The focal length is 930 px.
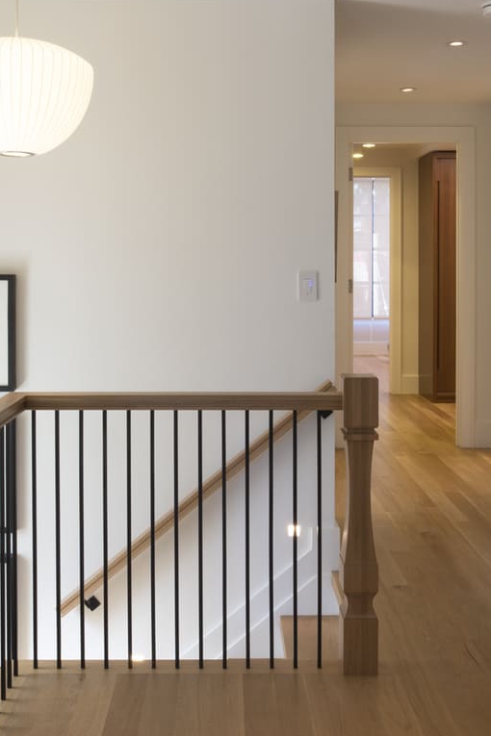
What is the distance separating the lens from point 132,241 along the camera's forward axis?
13.9 ft

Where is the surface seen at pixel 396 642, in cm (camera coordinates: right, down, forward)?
(52, 95, 336)

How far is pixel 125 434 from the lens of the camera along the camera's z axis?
4.34m

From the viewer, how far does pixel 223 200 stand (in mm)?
4207

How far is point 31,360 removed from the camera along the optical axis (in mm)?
4308

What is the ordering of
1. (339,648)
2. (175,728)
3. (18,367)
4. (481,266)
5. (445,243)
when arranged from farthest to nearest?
1. (445,243)
2. (481,266)
3. (18,367)
4. (339,648)
5. (175,728)

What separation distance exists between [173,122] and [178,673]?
92.8 inches

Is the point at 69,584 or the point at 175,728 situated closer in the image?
the point at 175,728

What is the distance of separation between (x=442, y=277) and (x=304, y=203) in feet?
16.0

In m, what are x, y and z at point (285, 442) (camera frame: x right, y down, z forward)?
(0.18, 0.33, 4.30)

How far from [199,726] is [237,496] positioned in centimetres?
168

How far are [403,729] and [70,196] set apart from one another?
264cm

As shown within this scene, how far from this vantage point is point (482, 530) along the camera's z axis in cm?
487

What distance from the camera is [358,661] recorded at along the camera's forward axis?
3.06 metres

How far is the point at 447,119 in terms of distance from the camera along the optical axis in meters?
6.74

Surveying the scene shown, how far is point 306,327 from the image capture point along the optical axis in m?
4.29

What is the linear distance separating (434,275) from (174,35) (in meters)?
5.23

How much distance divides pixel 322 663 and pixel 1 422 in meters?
1.47

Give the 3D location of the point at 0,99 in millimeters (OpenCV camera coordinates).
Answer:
(-820, -897, 3027)

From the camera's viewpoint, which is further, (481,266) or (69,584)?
(481,266)

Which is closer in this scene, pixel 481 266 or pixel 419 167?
pixel 481 266

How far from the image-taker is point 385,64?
5.42m

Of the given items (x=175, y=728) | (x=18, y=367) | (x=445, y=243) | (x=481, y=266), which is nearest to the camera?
(x=175, y=728)
